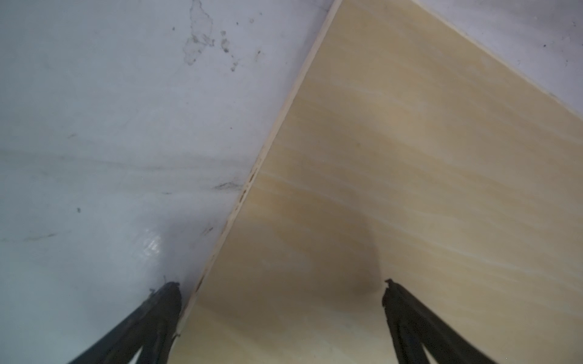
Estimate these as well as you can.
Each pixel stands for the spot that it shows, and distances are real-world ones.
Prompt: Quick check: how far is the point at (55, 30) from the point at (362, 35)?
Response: ~5.4 inches

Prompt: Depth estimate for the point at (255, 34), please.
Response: ~3.9 inches

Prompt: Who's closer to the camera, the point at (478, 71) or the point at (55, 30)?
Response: the point at (55, 30)

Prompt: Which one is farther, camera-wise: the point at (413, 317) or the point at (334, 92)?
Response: the point at (334, 92)

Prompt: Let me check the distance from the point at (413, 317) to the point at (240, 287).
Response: ~3.0 inches

